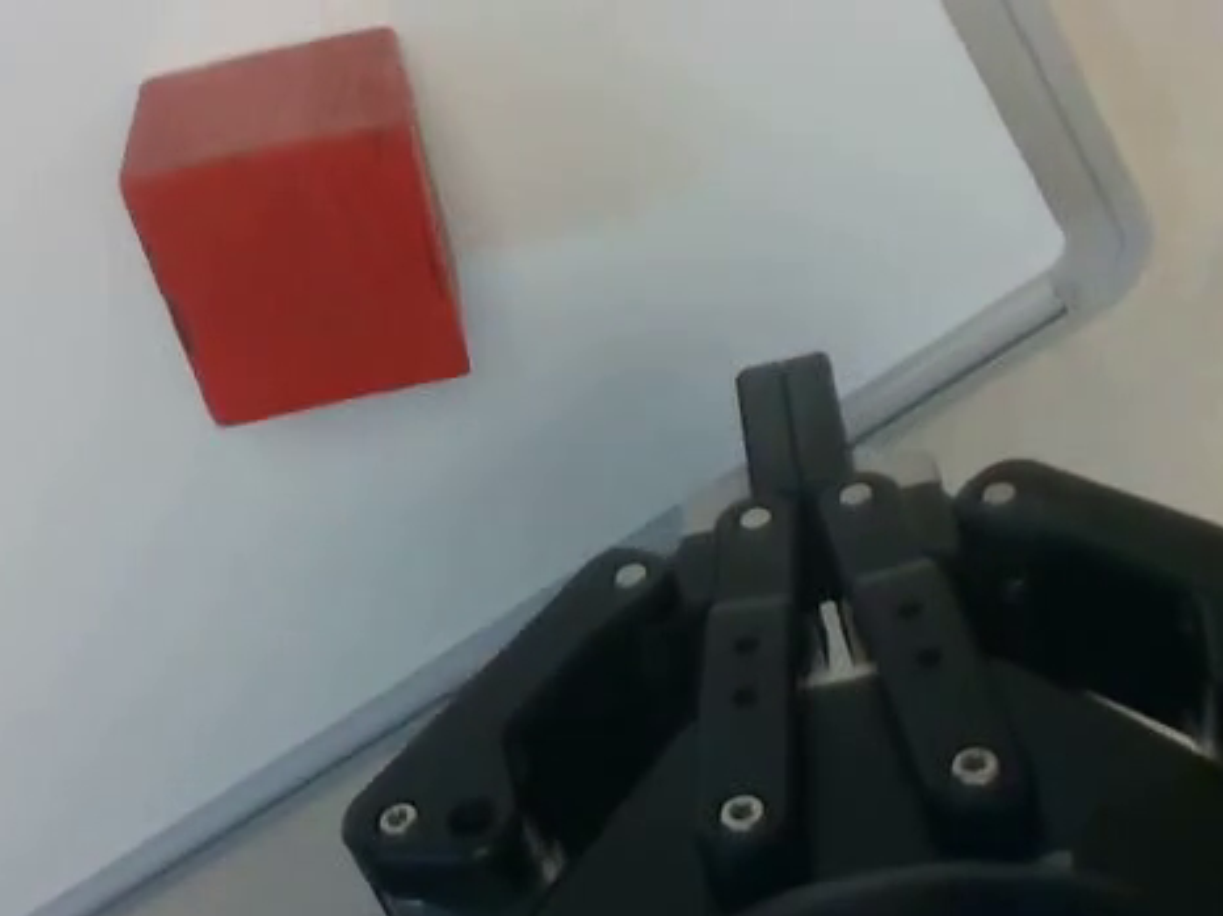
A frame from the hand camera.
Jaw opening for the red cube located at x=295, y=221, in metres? ~0.050 m
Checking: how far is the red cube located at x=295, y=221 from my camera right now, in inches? ~10.7 in
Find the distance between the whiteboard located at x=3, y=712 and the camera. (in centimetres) ~39.6 cm
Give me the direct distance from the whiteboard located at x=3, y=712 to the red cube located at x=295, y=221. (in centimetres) ~17.9 cm
